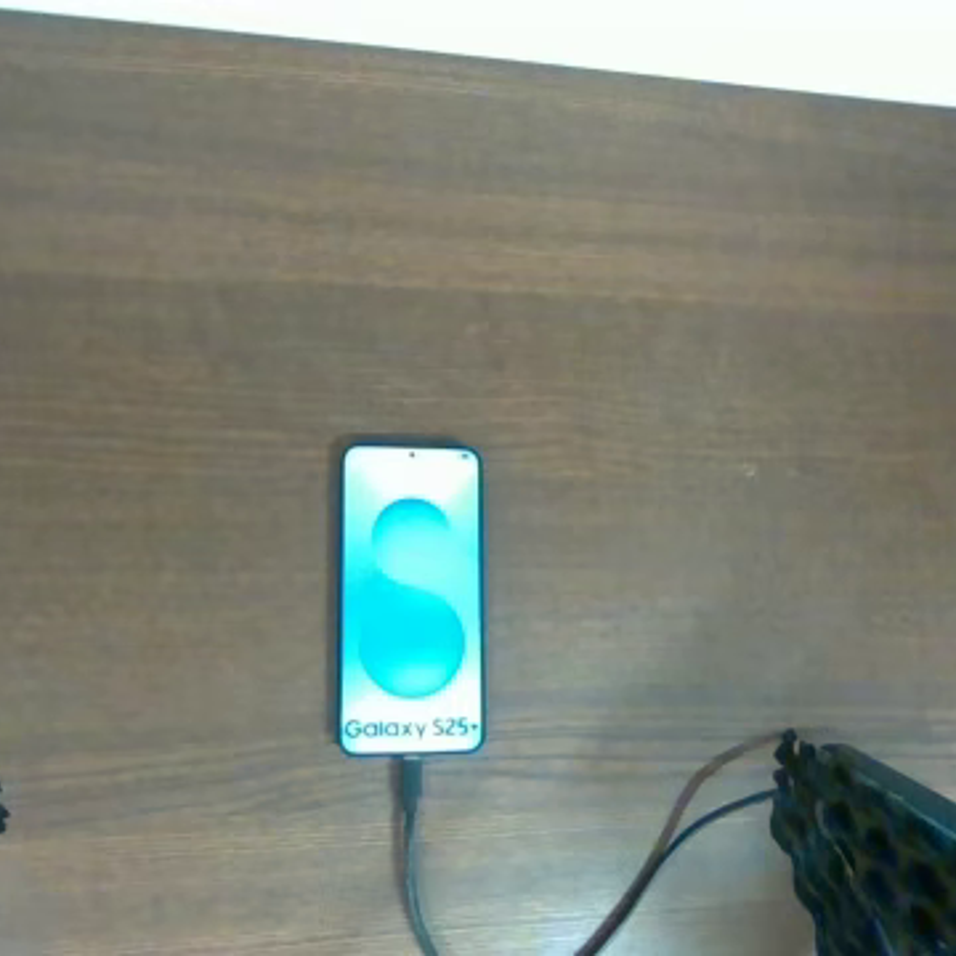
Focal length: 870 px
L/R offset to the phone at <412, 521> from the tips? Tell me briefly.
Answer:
For the phone at <412, 521>: 4 millimetres right.
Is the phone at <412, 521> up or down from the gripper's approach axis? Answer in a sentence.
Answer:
Shift down.
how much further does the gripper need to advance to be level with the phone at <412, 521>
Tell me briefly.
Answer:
325 millimetres from the fingertips.
